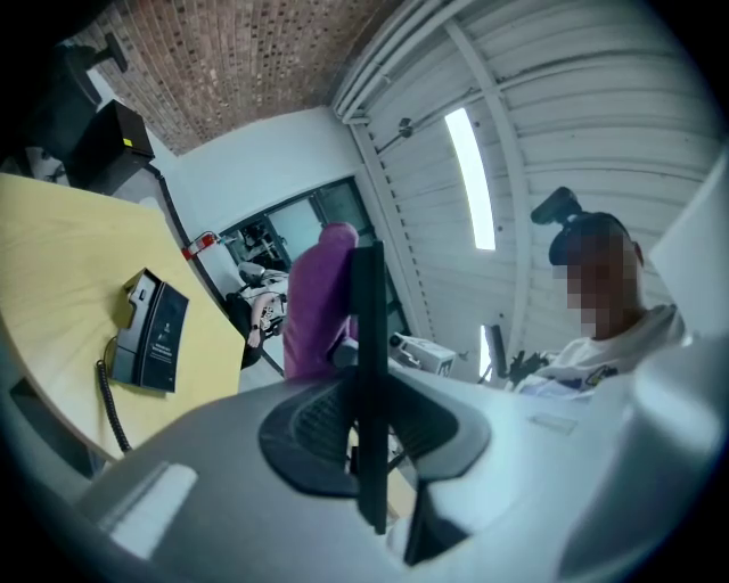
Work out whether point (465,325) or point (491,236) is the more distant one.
Looks like point (465,325).

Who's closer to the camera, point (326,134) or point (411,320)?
That's point (326,134).

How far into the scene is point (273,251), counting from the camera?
Somewhere near 224 centimeters.

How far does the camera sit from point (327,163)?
Around 203 centimeters.

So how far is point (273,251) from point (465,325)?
That's roughly 318 centimeters.

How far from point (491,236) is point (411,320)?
255 centimeters or so.

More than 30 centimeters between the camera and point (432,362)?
no

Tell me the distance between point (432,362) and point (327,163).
approx 262 centimeters

